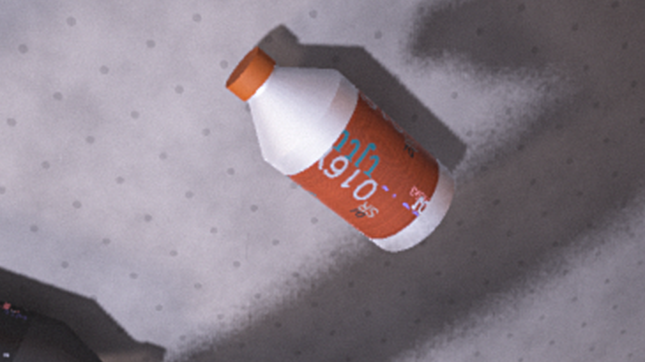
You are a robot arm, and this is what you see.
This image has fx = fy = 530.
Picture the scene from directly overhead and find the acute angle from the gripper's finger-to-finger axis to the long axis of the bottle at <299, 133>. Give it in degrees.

43°

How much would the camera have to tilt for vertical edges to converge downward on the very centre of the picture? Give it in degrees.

26°

